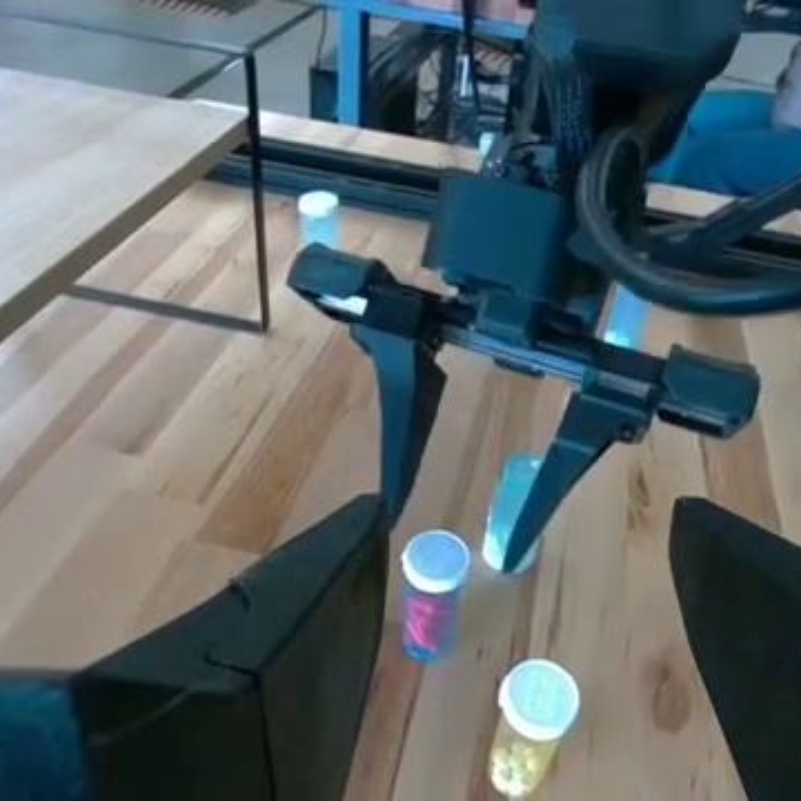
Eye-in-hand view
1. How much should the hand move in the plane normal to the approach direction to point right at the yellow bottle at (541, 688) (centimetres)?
It's 1.1cm to the right and 12.2cm down in the gripper's frame.
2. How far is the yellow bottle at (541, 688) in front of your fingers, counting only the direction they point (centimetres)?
Estimated 10.5cm.
